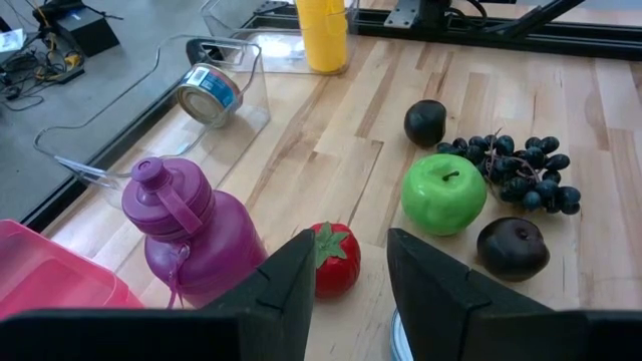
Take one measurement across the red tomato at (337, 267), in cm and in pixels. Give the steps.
Actual size ~ 6.4 cm
Edges: (334, 223), (339, 296)
Size in pixels = sqrt((339 - 334)**2 + (296 - 223)**2) = 73 px
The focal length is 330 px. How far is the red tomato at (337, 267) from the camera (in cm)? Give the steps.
Distance from the camera = focal length * actual size / size in pixels = 330 * 6.4 / 73 = 28.9 cm
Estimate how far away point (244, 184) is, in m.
0.418
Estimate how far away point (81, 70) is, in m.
2.478
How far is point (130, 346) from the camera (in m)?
0.036
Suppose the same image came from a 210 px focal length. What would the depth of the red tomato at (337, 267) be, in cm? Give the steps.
Distance from the camera = focal length * actual size / size in pixels = 210 * 6.4 / 73 = 18.4 cm
